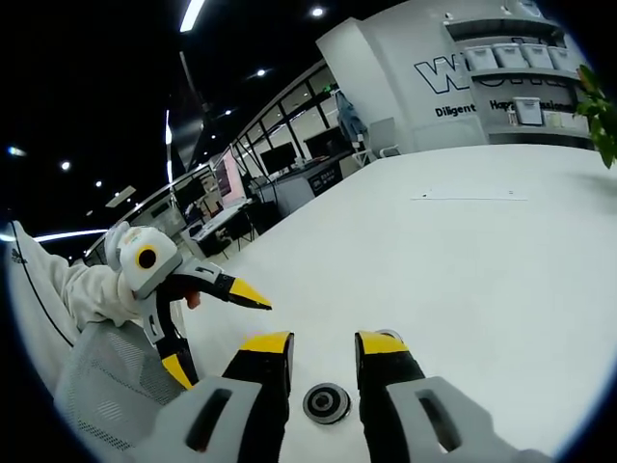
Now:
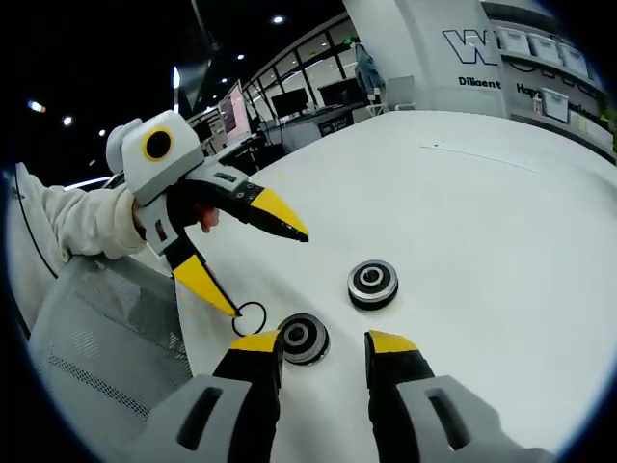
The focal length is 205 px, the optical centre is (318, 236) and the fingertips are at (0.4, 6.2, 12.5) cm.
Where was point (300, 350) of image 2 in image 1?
[325, 414]
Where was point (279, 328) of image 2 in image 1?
[305, 397]
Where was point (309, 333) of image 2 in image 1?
[334, 400]
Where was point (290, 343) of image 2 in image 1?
[317, 409]
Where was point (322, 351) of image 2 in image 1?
[345, 413]
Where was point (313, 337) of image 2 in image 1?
[337, 402]
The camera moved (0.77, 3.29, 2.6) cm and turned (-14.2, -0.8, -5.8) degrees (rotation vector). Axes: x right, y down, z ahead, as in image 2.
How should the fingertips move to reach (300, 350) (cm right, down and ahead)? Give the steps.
Match in image 1: (325, 414)
Lens distortion: too large to triangulate
Depth ≈ 13.1 cm
Right of the camera ≈ -1.3 cm
Down from the camera ≈ 8.2 cm
Offset = (right, down, depth) - fingertips = (-1.3, 8.2, 13.1) - (0.4, 6.2, 12.5) = (-1.7, 2.0, 0.6) cm
Between the fingers? no
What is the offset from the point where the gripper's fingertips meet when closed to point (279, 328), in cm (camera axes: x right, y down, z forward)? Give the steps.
Match in image 1: (305, 397)
Lens distortion: too large to triangulate
Depth ≈ 15.1 cm
Right of the camera ≈ -3.1 cm
Down from the camera ≈ 7.4 cm
Offset = (right, down, depth) - fingertips = (-3.1, 7.4, 15.1) - (0.4, 6.2, 12.5) = (-3.5, 1.2, 2.6) cm
Between the fingers? no
